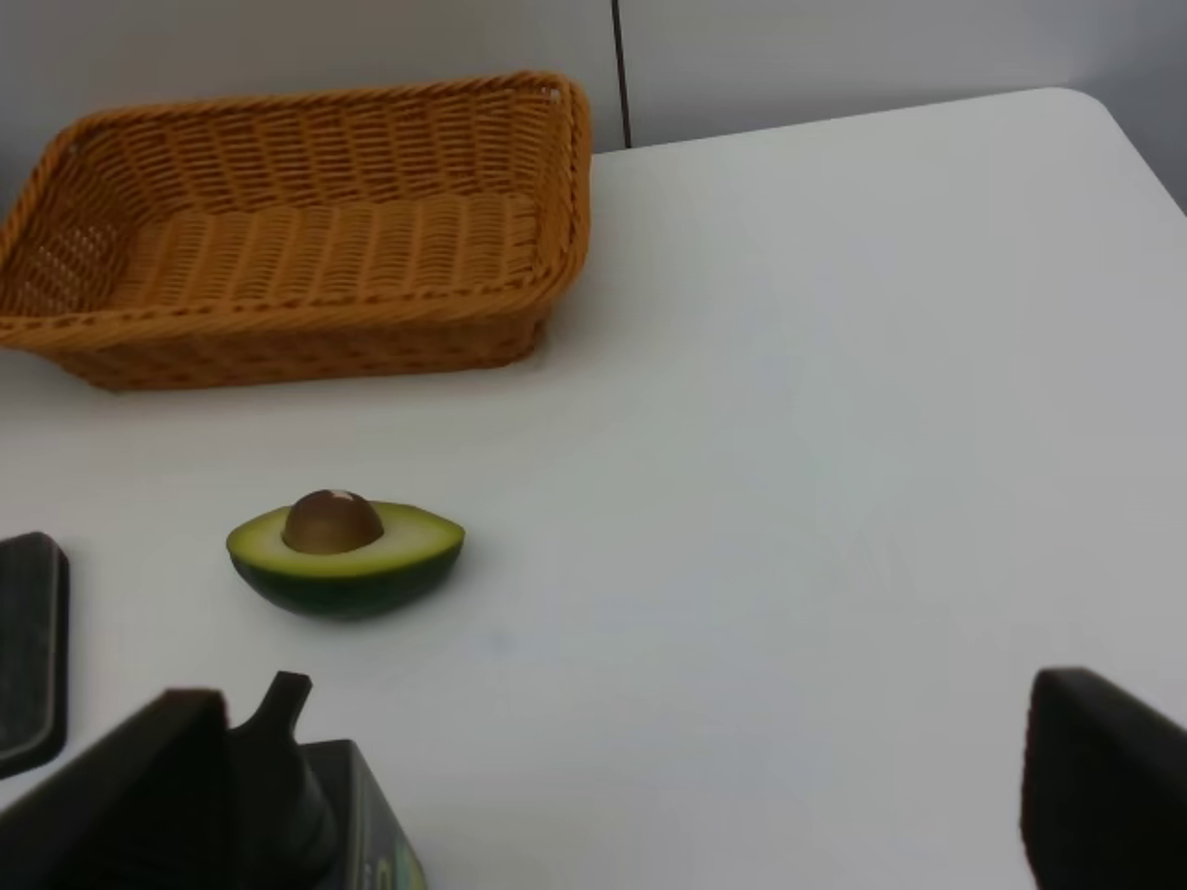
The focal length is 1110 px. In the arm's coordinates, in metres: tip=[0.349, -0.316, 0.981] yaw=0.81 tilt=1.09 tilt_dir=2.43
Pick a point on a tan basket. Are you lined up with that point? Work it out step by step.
Tan basket: pixel (297, 343)
Where the gripper would land if it went straight down: below the picture
Gap right in the picture ≈ -0.163 m
Gap up in the picture ≈ 0.318 m
Picture right, in the arm's axes = (cos(yaw), sin(yaw)) = (cos(0.81), sin(0.81)) = (0.689, 0.724)
Picture up, in the arm's axes = (-sin(yaw), cos(yaw)) = (-0.724, 0.689)
Move = gap right * picture right + gap up * picture up = -0.163 * (0.689, 0.724) + 0.318 * (-0.724, 0.689) = (-0.343, 0.101) m
Goal = tip + move = (0.349, -0.316) + (-0.343, 0.101) = (0.006, -0.215) m
Distance to move = sqrt((-0.343)^2 + 0.101^2) = 0.358 m
Lined up (within 0.02 m)? 0.358 >= 0.02, so no
